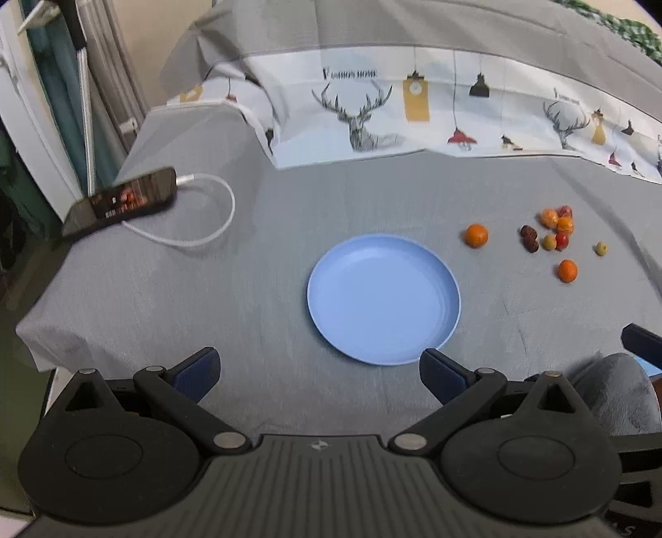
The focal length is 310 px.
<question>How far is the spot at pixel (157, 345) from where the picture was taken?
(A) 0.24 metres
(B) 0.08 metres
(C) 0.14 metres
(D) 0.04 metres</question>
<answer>A</answer>
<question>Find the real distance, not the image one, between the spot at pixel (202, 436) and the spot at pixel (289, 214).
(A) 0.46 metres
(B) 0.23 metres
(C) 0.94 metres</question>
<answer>A</answer>
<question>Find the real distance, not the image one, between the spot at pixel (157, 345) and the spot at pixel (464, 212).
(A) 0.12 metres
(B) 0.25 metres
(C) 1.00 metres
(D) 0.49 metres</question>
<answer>D</answer>
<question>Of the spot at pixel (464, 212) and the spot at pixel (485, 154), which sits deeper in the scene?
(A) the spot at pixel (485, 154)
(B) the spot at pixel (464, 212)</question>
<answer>A</answer>
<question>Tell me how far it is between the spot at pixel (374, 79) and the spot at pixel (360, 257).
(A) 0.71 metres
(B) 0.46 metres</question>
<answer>B</answer>
